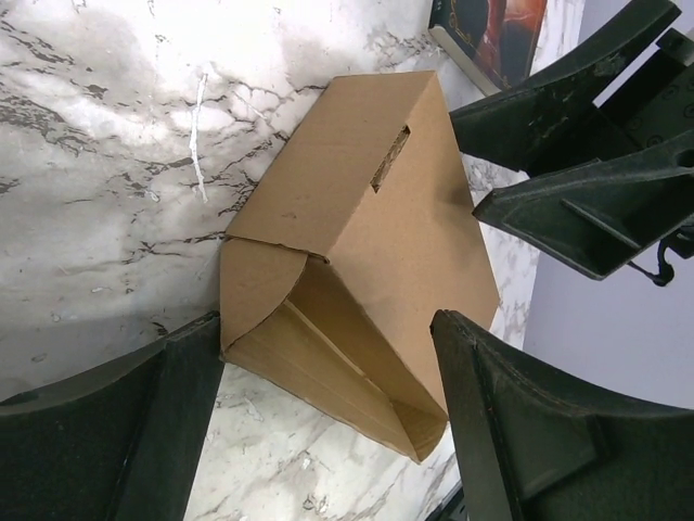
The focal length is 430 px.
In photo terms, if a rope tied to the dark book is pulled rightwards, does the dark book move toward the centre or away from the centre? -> away from the centre
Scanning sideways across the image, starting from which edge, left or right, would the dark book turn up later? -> left
